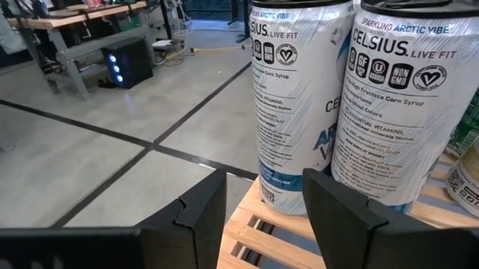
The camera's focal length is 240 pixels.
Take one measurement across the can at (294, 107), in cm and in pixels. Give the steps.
Actual size ≈ 5.1 cm
Opposite edges: (255, 107), (338, 107)
Size in the image = 338 − 255 = 83 px
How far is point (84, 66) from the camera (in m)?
2.751
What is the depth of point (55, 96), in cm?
278.8
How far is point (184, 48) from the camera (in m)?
3.832
